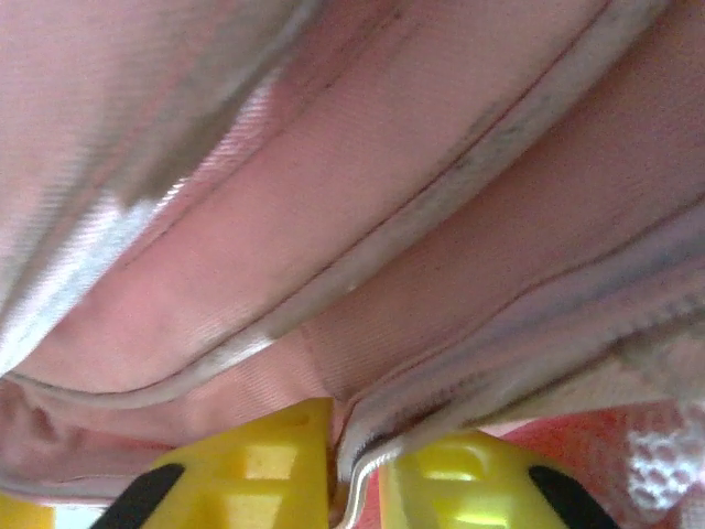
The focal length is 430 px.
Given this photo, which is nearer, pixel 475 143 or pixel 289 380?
pixel 475 143

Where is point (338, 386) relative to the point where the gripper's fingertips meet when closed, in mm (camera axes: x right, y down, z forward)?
(-4, -7, 0)

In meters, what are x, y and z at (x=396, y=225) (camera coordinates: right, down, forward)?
(0.009, -0.007, 0.080)

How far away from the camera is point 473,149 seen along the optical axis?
0.074m

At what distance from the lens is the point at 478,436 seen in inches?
2.87

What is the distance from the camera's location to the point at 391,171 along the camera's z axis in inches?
3.05

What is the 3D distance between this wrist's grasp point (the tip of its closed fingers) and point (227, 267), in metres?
0.043

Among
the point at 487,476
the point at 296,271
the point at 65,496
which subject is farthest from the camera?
the point at 65,496

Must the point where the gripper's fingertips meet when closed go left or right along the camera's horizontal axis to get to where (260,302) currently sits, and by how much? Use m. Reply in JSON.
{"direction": "left", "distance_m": 0.021}

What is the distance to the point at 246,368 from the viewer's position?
10.4 cm

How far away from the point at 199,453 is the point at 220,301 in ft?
0.119

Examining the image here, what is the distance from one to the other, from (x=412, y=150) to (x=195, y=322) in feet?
0.205

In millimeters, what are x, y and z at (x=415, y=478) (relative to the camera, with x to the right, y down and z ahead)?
(10, 31, 62)

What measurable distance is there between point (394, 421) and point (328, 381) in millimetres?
21

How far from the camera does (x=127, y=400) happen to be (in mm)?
118

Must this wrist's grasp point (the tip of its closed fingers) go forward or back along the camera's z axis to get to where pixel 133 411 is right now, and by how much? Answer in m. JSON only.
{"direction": "forward", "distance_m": 0.027}

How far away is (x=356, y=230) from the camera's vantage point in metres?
0.083

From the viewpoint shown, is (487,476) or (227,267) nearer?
(487,476)

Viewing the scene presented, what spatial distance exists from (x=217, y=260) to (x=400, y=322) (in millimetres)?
42

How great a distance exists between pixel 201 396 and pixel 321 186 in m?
0.065

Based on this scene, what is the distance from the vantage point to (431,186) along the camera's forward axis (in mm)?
77

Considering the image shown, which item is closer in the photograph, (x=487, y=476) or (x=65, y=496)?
(x=487, y=476)

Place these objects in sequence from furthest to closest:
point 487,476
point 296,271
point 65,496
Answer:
1. point 65,496
2. point 296,271
3. point 487,476

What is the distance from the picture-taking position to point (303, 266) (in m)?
0.088

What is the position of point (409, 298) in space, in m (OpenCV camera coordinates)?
(0.012, 0.007, 0.088)

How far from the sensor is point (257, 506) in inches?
2.35

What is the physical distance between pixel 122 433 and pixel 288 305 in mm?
76
